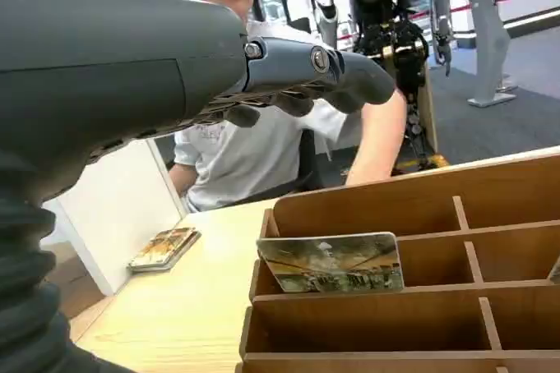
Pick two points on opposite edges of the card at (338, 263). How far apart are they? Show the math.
True span ≈ 5.1 cm
Edges: (269, 267), (400, 261)
Span in the image = √((400 − 269)² + (267 − 261)²) = 131 px
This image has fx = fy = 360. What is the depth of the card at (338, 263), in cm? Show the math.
Distance from the camera = focal length × true span ÷ span in the image = 360 × 5.1 ÷ 131 = 14.0 cm
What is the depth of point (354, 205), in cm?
18.5
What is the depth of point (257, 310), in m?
0.160
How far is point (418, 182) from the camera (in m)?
0.172
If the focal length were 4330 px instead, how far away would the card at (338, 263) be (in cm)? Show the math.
Distance from the camera = focal length × true span ÷ span in the image = 4330 × 5.1 ÷ 131 = 168.6 cm
